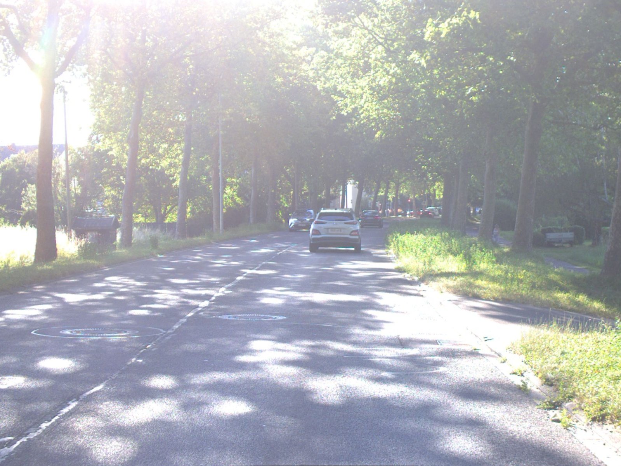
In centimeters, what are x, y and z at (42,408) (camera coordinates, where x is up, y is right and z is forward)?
(-133, -205, 1018)

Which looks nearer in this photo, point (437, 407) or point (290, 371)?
point (437, 407)

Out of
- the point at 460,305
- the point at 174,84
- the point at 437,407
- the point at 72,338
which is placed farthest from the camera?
the point at 174,84

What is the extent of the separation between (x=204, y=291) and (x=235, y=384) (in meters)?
13.0

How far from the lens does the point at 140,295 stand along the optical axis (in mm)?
23334

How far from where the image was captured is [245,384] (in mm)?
11678

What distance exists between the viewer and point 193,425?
9.53 meters

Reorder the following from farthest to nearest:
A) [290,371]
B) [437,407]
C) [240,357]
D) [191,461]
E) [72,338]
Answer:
[72,338] → [240,357] → [290,371] → [437,407] → [191,461]

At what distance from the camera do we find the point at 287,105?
73667 millimetres

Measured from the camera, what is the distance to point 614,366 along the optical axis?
447 inches

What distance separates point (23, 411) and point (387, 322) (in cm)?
868

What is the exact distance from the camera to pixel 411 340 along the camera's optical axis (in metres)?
15.9

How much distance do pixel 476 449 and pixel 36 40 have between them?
111 feet

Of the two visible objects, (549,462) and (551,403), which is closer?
(549,462)

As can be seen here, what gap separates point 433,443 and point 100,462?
220 cm

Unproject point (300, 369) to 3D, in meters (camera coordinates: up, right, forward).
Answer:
(-1.31, -0.10, 12.83)

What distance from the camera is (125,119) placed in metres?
62.8

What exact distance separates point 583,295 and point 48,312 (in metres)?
10.1

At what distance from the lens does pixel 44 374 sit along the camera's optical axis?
40.1 feet

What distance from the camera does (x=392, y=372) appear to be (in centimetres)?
1264

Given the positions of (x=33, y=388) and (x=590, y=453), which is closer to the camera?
(x=590, y=453)

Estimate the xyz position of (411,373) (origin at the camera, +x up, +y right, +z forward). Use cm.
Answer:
(-132, 96, 1258)

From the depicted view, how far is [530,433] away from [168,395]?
3.18 metres
